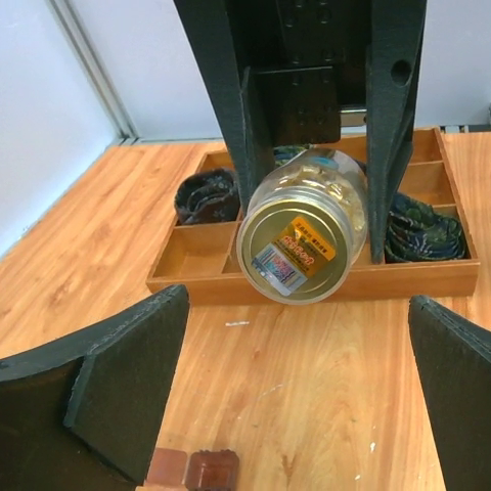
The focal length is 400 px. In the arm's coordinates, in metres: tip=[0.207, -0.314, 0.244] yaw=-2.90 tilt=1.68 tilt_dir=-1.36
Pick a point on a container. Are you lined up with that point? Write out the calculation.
Container: pixel (195, 472)
Spot straight below the gripper: (296, 298)
Error right in the image ~ -0.124 m
Error up in the image ~ 0.009 m (measured parallel to the ground, though from here the point appears below the landing spot)
Image right, in the arm's axes = (cos(yaw), sin(yaw)) = (cos(-2.90), sin(-2.90)) = (-0.971, -0.239)
Image up, in the arm's axes = (-sin(yaw), cos(yaw)) = (0.239, -0.971)
Move = error right * image right + error up * image up = -0.124 * (-0.971, -0.239) + 0.009 * (0.239, -0.971) = (0.123, 0.021) m
Target = tip + move = (0.207, -0.314) + (0.123, 0.021) = (0.330, -0.293) m
Length of the move = sqrt(0.123**2 + 0.021**2) = 0.125 m
Lined up (within 0.02 m)? 0.125 >= 0.02, so no
